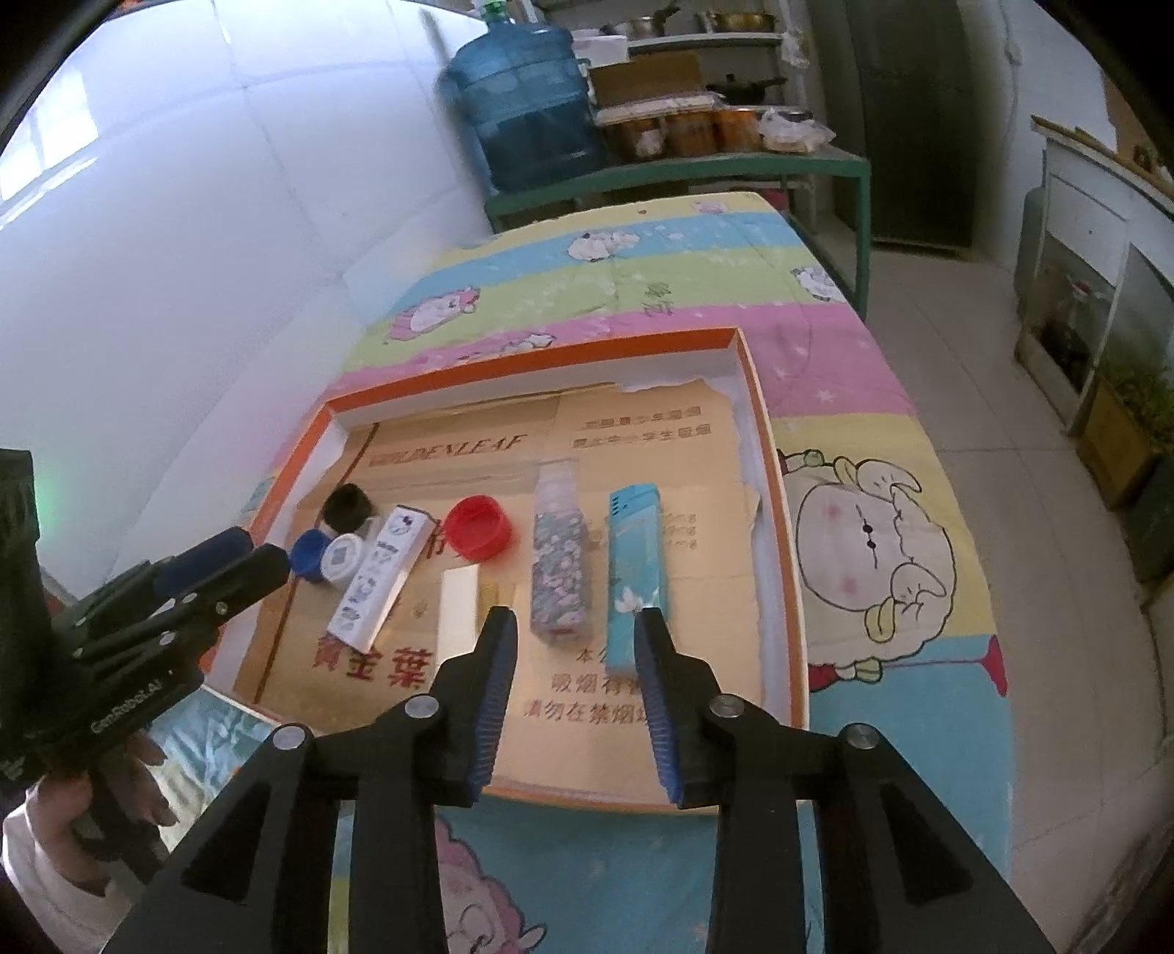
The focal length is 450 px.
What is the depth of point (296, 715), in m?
0.18
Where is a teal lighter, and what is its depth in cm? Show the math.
Position in the image: (637, 581)
Edge pixels: (609, 579), (666, 581)
Size in pixels = sqrt((666 - 609)**2 + (581 - 579)**2) = 57 px
True size ~ 2.3 cm
Depth = focal length * true size / size in pixels = 450 * 2.3 / 57 = 18.2 cm
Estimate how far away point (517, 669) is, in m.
0.17
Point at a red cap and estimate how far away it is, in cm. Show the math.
Position in the image: (475, 525)
Edge pixels: (452, 545), (502, 511)
Size in pixels = sqrt((502 - 452)**2 + (545 - 511)**2) = 60 px
True size ~ 2.9 cm
Depth = focal length * true size / size in pixels = 450 * 2.9 / 60 = 21.8 cm
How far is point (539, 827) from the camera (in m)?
0.13
